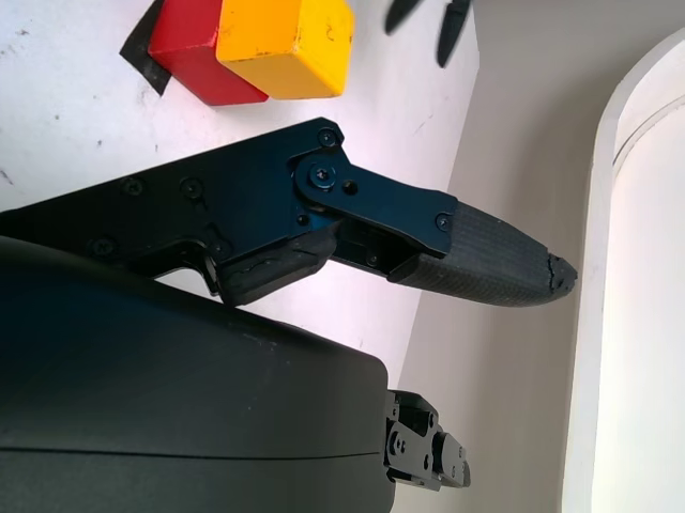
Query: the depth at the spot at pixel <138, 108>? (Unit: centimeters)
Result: 22 centimeters
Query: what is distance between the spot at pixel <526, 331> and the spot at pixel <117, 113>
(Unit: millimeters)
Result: 855 millimeters
